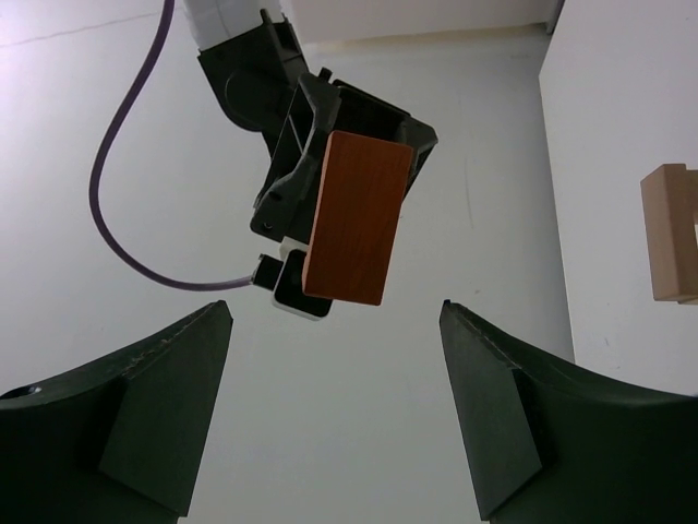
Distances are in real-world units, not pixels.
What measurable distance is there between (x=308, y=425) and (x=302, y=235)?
0.586 m

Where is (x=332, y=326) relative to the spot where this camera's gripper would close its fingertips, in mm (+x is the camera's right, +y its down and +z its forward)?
(-34, 106, 680)

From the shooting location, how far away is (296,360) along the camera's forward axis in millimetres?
814

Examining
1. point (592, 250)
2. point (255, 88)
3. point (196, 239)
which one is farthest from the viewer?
point (196, 239)

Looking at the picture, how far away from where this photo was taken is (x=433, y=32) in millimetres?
1042

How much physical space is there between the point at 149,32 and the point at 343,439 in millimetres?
1143

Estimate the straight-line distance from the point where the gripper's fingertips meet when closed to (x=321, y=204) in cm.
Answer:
4.0

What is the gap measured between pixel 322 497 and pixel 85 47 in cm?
127.5

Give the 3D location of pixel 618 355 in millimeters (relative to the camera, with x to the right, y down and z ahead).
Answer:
(307, 107, 490)

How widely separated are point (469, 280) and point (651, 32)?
1.602 feet

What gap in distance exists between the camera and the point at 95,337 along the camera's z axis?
2.902 ft

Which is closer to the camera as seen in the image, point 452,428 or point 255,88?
point 255,88

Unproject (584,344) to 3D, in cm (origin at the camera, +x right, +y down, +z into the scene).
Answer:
(32.6, 11.6, 59.9)

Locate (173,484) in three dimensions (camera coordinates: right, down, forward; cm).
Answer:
(-4.4, 5.4, 10.3)

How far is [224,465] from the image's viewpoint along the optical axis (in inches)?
30.08

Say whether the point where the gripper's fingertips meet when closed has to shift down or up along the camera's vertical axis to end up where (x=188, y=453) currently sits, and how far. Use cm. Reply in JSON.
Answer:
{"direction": "down", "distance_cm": 3.2}

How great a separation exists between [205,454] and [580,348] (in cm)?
65.9

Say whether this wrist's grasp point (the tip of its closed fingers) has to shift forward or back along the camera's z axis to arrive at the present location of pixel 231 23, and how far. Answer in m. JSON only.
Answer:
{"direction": "forward", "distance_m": 0.133}

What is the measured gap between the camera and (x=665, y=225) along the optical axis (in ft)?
0.919

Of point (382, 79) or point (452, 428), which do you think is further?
point (382, 79)

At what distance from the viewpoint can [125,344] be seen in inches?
34.28

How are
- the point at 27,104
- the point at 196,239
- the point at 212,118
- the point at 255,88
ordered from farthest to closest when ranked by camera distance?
the point at 27,104, the point at 212,118, the point at 196,239, the point at 255,88

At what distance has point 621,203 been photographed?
1.608 ft

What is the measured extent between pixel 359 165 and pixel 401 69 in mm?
1005

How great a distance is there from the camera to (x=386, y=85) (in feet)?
3.395

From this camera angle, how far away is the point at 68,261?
37.43 inches

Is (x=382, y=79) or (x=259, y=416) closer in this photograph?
(x=259, y=416)
